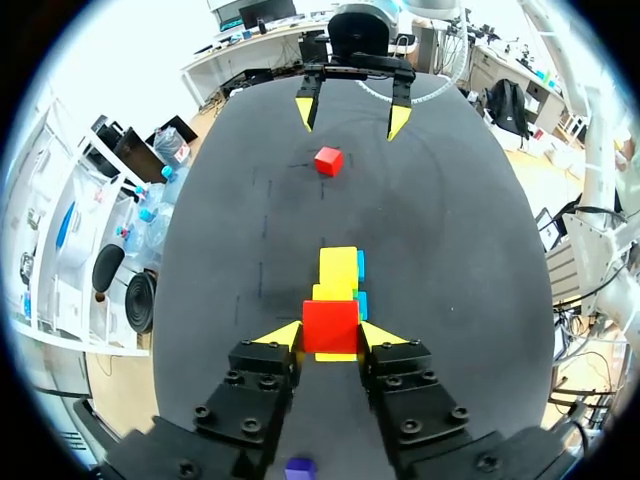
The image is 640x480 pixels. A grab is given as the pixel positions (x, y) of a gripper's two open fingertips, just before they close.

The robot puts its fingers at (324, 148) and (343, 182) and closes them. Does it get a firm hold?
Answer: Yes

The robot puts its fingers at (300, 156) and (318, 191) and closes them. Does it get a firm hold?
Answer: No

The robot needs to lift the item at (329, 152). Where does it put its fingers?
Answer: [[306, 174], [351, 155]]

